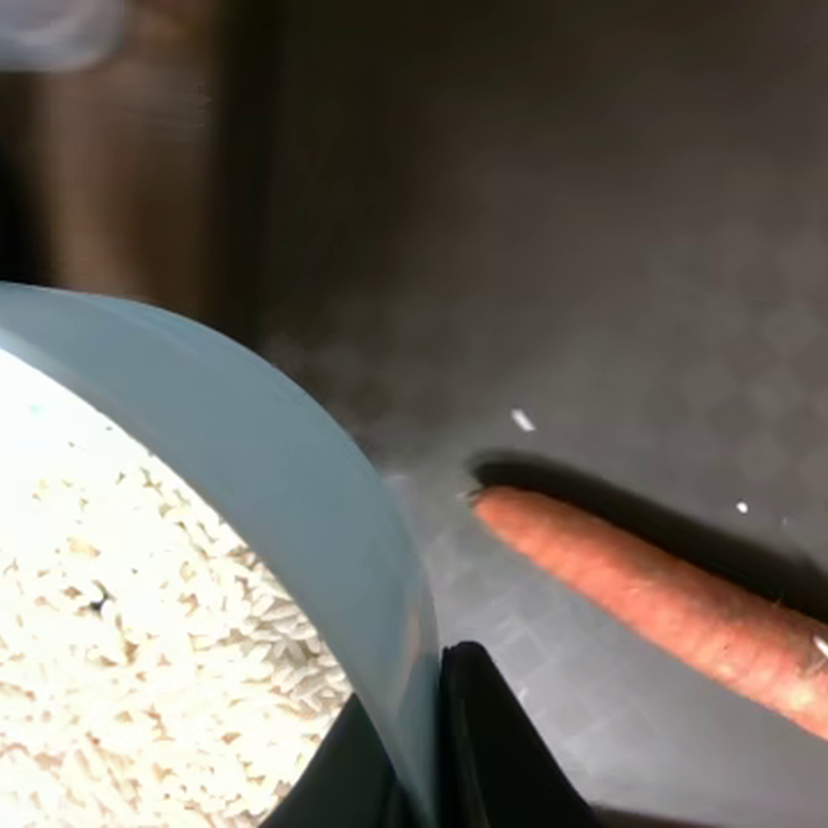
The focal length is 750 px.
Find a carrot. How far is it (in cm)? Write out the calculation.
Location: (799, 665)
Endpoints: (683, 661), (723, 580)
Span in the image = sqrt((723 - 683)^2 + (661 - 580)^2) = 90 px
Real span ≈ 2.3 cm
Depth = focal length * real span / span in the image = 750 * 2.3 / 90 = 19.2 cm
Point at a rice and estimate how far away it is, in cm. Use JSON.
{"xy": [21, 606], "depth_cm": 11.4}
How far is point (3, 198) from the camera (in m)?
0.206
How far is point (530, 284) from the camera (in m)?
0.195
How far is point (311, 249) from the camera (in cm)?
19.9
